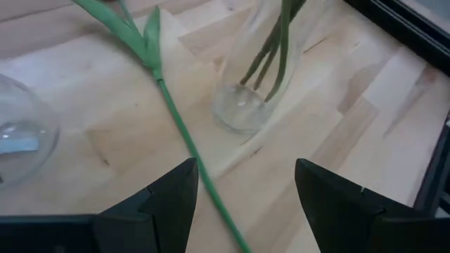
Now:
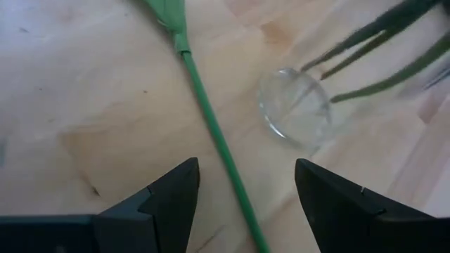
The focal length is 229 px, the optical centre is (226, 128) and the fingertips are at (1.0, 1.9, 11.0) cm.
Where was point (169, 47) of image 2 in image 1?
[150, 77]
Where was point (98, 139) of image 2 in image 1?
[108, 134]
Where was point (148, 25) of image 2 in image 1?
[137, 66]
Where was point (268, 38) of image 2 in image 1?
[218, 67]
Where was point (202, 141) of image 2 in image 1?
[173, 133]
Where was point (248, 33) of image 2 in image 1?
[204, 65]
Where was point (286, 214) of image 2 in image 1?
[233, 173]
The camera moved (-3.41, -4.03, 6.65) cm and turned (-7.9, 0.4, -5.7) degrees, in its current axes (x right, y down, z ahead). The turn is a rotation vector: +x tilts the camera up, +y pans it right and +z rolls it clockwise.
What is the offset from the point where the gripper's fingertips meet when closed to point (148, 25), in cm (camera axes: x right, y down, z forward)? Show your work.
Match in image 1: (137, 66)
Lens distortion: small
Without the rotation = (137, 66) rotated by (7.9, -0.4, 5.7) degrees = (139, 21)
Shift in x = 139 − 148 = -9 px, too small to triangulate
Estimated depth ≈ 13.2 cm
Right of the camera = (x − centre x) × depth ÷ focal length = (148 − 226) × 13.2 ÷ 229 = -4.5 cm
Down from the camera = (y − centre y) × depth ÷ focal length = (25 − 128) × 13.2 ÷ 229 = -5.9 cm
Offset = (right, down, depth) − fingertips = (-4.5, -5.9, 13.2) − (1.0, 1.9, 11.0) = (-5.5, -7.8, 2.2) cm
Between the fingers? no
